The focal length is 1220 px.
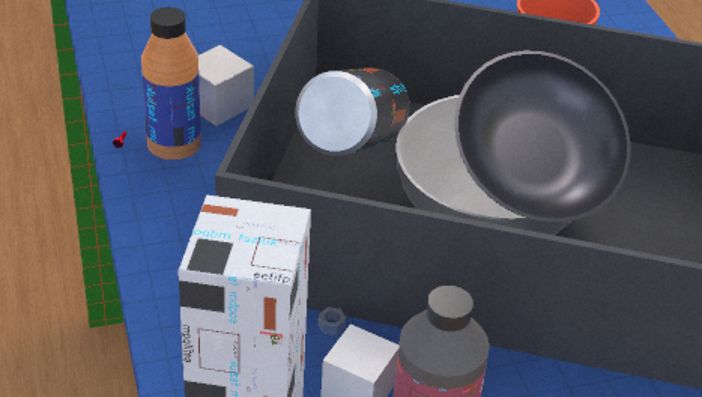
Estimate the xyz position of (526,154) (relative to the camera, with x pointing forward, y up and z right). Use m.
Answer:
(0.995, 0.036, 0.143)

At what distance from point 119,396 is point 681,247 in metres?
1.052

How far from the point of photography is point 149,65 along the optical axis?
1.052 metres

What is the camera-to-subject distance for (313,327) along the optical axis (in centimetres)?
96.4

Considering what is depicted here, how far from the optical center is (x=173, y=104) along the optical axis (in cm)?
107.2

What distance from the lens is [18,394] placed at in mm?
1845

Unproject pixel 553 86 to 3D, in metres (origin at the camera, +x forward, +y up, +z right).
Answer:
(1.011, 0.093, 0.168)

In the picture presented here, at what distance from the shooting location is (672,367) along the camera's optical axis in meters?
0.929

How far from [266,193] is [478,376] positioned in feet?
0.690

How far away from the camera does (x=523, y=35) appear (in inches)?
43.96

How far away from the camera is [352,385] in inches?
34.79

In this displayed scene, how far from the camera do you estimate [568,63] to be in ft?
3.277

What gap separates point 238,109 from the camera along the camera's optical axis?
1.164 m

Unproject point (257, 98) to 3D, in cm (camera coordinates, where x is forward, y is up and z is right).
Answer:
(98.8, 8.1, -7.6)

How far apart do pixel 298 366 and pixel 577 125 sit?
12.92 inches
